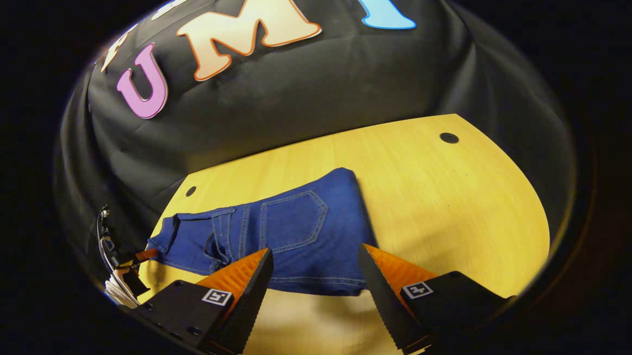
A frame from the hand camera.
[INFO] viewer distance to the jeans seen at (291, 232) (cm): 28.4
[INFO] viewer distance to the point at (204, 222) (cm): 36.4
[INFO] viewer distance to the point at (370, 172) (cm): 37.8
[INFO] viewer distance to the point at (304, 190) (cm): 35.0
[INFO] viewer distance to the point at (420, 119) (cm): 49.2
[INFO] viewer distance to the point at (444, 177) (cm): 29.9
